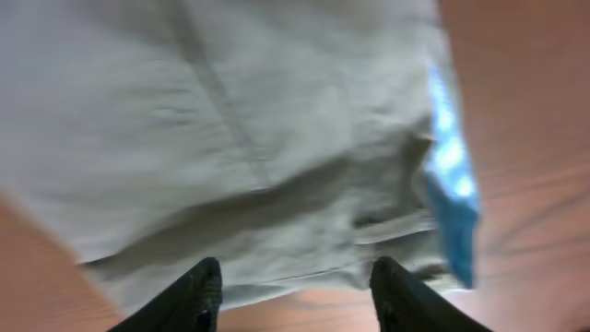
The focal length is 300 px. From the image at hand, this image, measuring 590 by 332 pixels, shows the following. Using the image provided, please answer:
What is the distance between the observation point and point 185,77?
0.600 ft

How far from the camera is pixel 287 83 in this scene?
18.4 cm

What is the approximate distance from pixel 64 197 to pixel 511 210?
34.0cm

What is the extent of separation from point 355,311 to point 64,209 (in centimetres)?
26.7

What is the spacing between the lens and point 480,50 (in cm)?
18.1

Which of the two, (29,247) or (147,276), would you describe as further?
(29,247)

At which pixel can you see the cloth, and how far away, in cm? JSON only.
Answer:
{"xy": [231, 121], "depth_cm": 19.6}

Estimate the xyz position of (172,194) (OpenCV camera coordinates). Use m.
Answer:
(-0.090, 0.020, 0.216)

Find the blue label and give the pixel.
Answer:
[452,175]

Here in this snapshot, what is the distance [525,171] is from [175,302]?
249mm

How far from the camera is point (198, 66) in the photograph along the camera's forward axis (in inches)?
7.05

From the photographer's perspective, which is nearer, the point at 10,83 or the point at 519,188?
the point at 10,83

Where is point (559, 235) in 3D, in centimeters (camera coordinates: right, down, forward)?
(21.6, 5.7, 24.5)

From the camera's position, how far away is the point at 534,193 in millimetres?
227

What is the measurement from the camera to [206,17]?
16.6 centimetres

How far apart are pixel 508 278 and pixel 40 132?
0.390 metres

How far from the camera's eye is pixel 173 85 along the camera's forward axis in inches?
7.31

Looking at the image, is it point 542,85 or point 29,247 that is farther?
point 29,247

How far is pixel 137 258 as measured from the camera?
225mm
